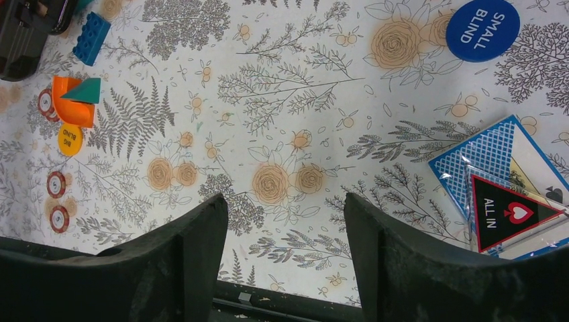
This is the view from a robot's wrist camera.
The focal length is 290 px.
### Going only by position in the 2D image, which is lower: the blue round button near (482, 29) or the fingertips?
In the 2D image, the fingertips appear lower than the blue round button near (482, 29).

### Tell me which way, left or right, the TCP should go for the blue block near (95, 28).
Relative to my fingers, the blue block near (95, 28) is on my left.

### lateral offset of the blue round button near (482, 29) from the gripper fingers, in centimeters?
The TCP must translate sideways to align with the blue round button near (482, 29), by 15.2 centimeters to the right.

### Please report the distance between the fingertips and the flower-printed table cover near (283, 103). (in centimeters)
The flower-printed table cover near (283, 103) lies roughly 16.0 centimeters from the fingertips.

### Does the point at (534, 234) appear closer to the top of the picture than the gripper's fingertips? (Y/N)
N.

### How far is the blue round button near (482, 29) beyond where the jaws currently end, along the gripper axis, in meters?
The along-axis distance from the fingertips to the blue round button near (482, 29) works out to 0.141 meters.

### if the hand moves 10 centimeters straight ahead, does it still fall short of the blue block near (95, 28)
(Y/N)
Y

